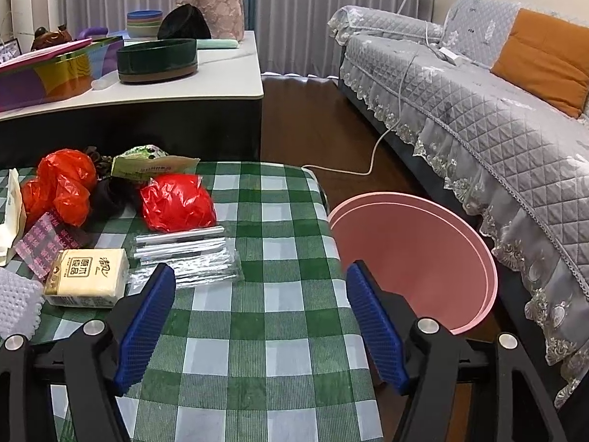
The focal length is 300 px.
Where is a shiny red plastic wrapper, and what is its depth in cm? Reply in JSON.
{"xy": [175, 202], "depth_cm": 30.0}
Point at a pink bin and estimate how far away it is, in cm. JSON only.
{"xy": [421, 253], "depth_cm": 43.9}
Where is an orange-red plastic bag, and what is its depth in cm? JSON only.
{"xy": [66, 178], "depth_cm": 25.8}
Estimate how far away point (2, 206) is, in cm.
32.4
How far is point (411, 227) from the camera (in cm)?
43.7
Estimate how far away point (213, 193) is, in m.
0.365
